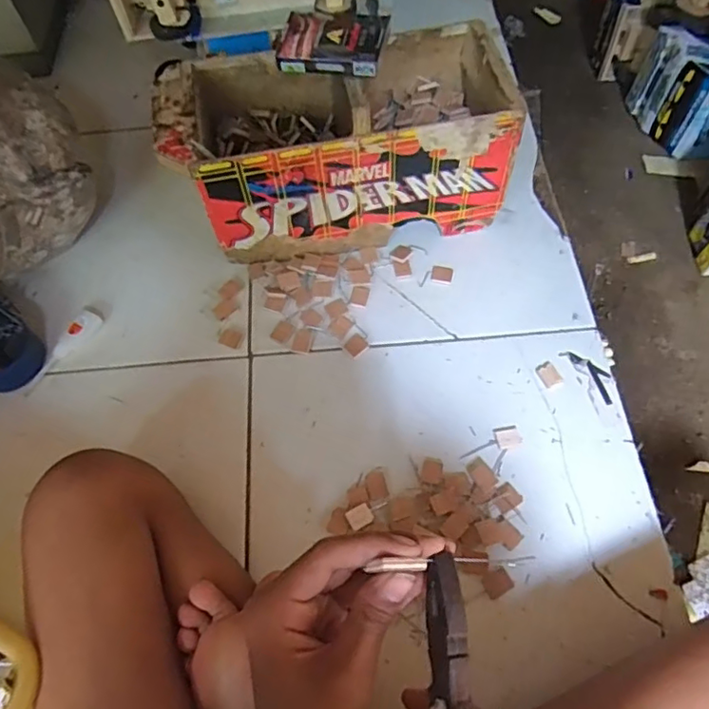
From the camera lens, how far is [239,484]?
1.895 feet

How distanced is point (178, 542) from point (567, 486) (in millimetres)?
369

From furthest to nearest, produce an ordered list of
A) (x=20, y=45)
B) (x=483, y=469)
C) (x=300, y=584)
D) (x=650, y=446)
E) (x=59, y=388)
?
(x=20, y=45)
(x=650, y=446)
(x=59, y=388)
(x=483, y=469)
(x=300, y=584)

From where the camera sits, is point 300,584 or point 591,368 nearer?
point 300,584

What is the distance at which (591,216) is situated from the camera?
34.35 inches

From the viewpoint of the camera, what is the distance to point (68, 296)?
0.69 metres

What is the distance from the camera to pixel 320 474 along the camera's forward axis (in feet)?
1.92

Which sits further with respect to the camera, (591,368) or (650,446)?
(650,446)

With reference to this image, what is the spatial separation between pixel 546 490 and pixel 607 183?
565mm

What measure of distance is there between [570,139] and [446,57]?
1.238 feet

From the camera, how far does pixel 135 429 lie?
0.62 m

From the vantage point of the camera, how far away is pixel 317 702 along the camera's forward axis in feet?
0.89

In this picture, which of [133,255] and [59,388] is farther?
[133,255]

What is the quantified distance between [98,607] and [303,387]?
28.8 cm

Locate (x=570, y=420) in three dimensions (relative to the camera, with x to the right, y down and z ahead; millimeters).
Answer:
(226, 69, 599)

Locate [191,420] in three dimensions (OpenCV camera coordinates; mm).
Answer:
(-175, 71, 613)

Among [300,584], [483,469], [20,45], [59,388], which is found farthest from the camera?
[20,45]

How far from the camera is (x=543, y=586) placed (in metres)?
0.53

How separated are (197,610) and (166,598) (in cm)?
2.6

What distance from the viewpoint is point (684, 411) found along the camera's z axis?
724 millimetres

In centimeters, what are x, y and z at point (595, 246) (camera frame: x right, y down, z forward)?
(36.1, -16.2, 85.7)

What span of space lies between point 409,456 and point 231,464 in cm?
18.3

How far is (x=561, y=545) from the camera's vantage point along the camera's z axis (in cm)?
54.0
